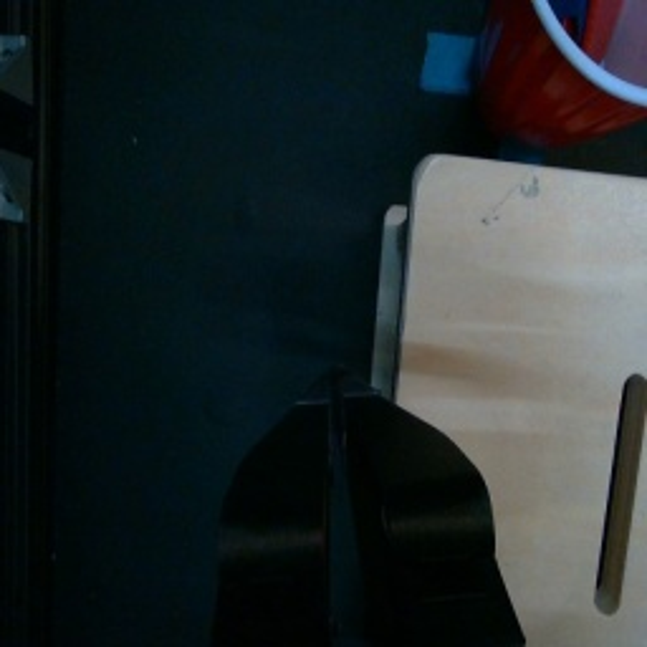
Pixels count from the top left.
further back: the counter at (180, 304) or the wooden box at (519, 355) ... counter
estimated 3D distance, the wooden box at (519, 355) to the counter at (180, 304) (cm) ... 20
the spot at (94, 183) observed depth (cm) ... 25
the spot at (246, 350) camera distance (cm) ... 25
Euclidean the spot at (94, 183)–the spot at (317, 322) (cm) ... 16
